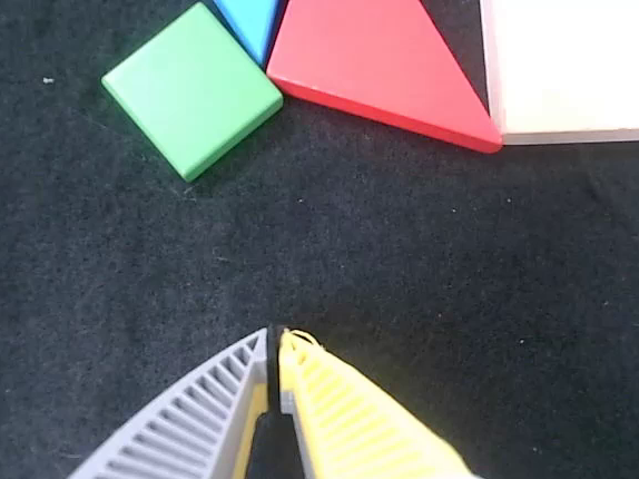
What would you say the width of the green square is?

about 34mm

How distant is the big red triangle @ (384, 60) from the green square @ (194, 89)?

about 51mm

